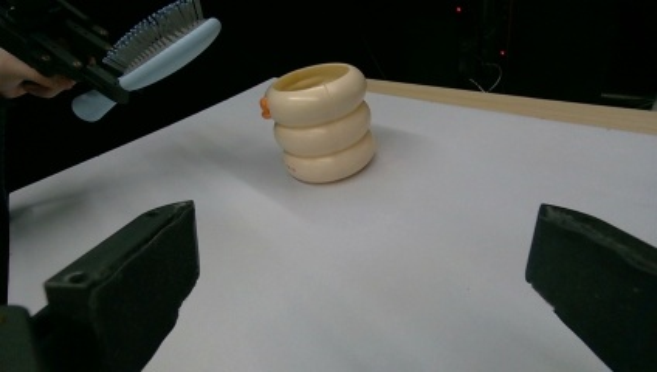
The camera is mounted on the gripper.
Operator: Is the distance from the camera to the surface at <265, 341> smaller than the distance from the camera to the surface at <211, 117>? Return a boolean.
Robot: true
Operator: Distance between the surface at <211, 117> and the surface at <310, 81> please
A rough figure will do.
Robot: 301 millimetres
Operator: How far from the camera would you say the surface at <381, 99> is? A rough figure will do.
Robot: 503 millimetres
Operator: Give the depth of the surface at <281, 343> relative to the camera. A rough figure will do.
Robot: 213 millimetres
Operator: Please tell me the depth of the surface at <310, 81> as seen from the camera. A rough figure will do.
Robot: 367 millimetres
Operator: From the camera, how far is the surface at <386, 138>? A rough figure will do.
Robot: 402 millimetres
